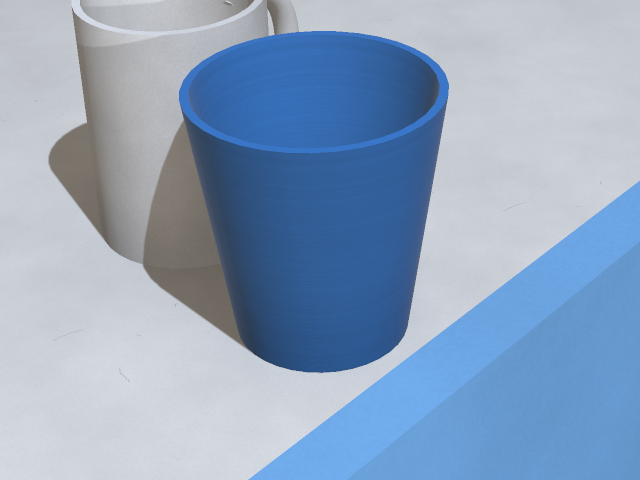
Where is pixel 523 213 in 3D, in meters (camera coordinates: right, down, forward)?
(0.080, -0.010, 0.571)

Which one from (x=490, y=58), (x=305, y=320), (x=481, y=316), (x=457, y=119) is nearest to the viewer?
(x=481, y=316)

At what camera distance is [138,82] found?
19.91 inches

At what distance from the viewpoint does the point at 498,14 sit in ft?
2.400

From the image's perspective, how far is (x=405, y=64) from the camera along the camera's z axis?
48.9cm

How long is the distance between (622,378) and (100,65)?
300 mm

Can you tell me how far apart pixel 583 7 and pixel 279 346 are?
32.7 cm

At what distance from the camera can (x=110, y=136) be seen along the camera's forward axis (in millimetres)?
525

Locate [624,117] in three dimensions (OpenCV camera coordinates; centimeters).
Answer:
(13.3, -5.3, 63.5)

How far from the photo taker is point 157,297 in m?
0.530

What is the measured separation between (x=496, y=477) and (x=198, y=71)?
0.901 ft

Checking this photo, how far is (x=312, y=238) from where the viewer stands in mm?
451

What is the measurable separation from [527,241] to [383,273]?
0.103 m

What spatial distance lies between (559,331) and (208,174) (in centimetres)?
24.3

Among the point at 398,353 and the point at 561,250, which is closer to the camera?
the point at 561,250

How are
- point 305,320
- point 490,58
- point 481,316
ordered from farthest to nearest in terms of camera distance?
point 490,58 > point 305,320 > point 481,316

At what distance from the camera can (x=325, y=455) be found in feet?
0.649

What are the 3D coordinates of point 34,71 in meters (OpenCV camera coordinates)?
(-0.136, -0.080, 0.693)

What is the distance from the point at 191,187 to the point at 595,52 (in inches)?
9.87

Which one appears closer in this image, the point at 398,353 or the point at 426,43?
the point at 398,353

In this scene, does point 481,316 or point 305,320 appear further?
point 305,320

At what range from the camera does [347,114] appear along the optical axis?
0.510 m

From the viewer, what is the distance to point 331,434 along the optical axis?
0.661 ft
